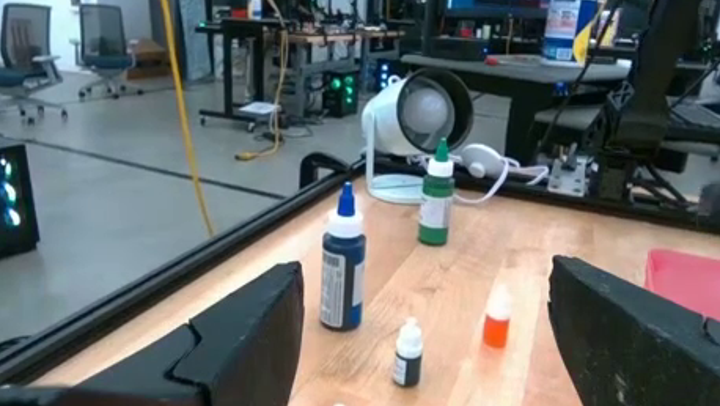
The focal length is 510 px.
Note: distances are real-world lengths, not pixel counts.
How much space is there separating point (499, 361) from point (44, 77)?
160.43 inches

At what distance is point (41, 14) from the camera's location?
3722 millimetres

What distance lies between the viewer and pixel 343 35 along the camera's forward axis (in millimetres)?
3756

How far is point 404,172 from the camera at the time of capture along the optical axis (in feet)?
2.459

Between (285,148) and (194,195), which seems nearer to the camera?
(194,195)

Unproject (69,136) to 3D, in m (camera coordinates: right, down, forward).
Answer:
(-1.943, -0.450, 3.434)

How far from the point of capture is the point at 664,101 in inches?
24.06

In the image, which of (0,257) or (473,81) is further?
(0,257)

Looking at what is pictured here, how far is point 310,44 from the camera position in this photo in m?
3.537

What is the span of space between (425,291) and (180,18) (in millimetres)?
4551

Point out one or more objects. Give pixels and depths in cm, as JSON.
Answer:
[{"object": "blue bottle", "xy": [337, 269], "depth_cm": 38.8}]

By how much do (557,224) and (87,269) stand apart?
1.751m

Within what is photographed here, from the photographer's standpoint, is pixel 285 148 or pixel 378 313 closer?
pixel 378 313

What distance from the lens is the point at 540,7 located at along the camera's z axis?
137.9 cm

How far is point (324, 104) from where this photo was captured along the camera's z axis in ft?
12.748

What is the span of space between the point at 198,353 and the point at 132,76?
5.322 meters

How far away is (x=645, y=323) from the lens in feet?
0.238

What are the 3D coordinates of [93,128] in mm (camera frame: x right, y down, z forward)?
(-1918, -540, 3685)
